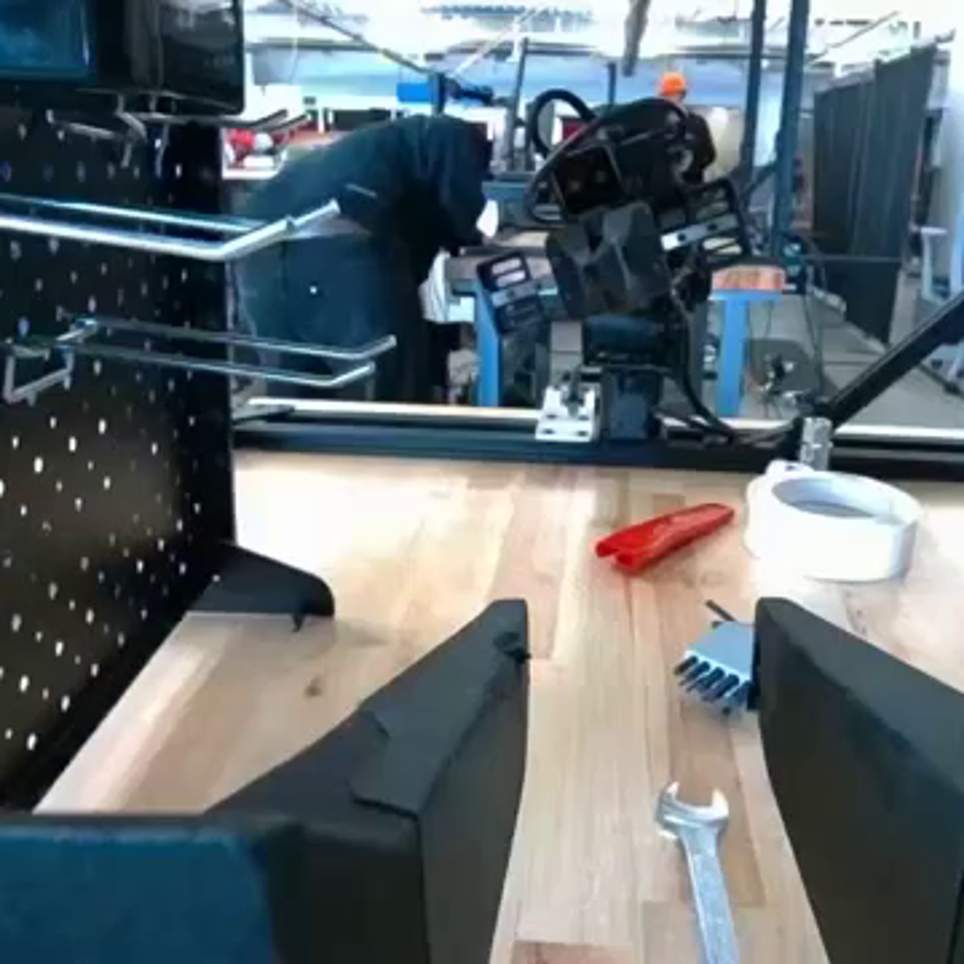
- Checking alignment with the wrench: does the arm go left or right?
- right
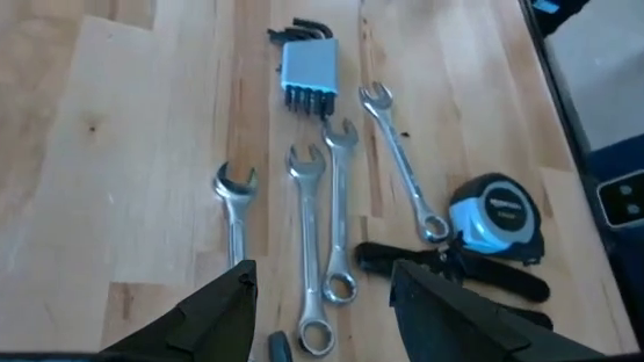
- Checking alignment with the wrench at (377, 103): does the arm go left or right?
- right
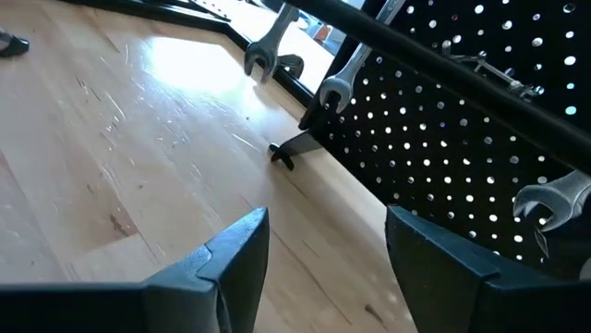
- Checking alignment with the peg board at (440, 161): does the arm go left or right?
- right
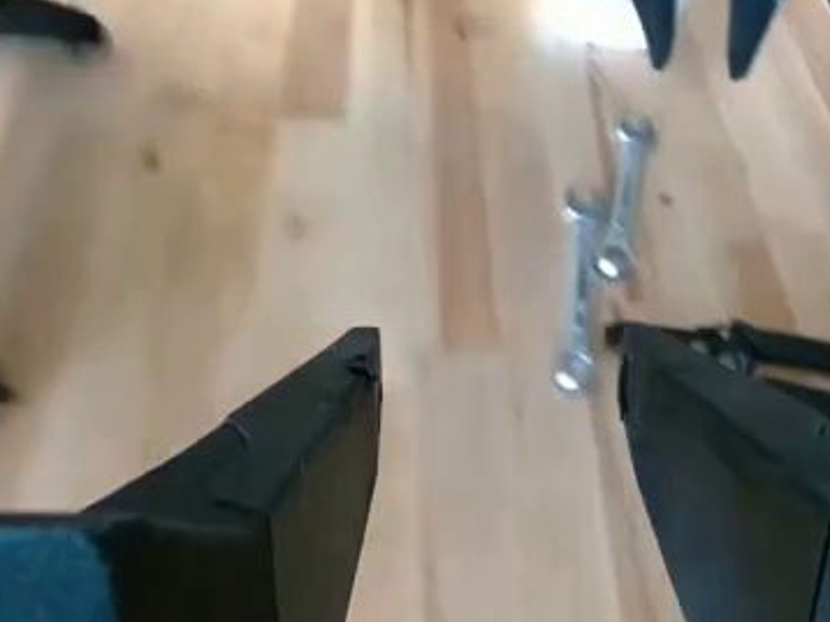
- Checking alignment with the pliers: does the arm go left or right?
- right
